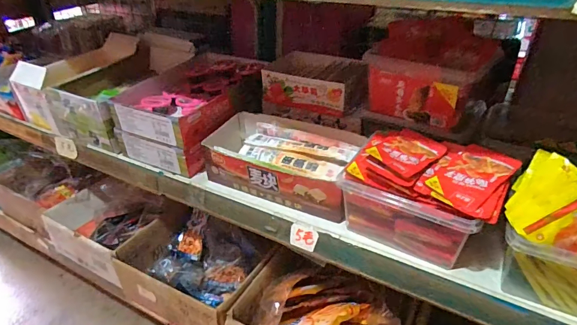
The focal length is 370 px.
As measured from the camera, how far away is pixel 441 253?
49.4cm

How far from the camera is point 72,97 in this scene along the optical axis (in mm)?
686

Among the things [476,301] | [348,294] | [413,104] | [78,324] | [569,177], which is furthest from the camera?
[78,324]

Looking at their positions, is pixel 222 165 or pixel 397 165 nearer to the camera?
pixel 397 165

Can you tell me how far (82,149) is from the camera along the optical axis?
0.738 m

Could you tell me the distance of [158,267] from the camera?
794mm

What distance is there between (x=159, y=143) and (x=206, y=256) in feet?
0.916

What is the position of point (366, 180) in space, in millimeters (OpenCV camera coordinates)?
(103, 24, 490)

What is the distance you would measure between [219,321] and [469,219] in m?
0.439

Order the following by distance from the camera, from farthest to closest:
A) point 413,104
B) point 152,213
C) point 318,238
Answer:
point 152,213 → point 413,104 → point 318,238

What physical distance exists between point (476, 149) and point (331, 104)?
26.4 cm

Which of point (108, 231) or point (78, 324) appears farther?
point (78, 324)

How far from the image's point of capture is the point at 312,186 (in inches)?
21.61

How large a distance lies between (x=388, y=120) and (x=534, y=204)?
0.928 feet

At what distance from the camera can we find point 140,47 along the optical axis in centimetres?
89.8

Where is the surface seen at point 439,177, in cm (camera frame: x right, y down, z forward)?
(19.4, 1.9, 47.5)

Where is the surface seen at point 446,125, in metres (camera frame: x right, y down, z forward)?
(0.243, -0.058, 0.570)

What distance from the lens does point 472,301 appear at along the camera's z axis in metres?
0.454

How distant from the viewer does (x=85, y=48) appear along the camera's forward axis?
95.0 cm

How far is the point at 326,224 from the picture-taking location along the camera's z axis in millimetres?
553

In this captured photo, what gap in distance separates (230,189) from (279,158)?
10.4cm

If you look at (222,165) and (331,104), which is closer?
(222,165)

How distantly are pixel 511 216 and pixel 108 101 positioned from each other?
0.650 m
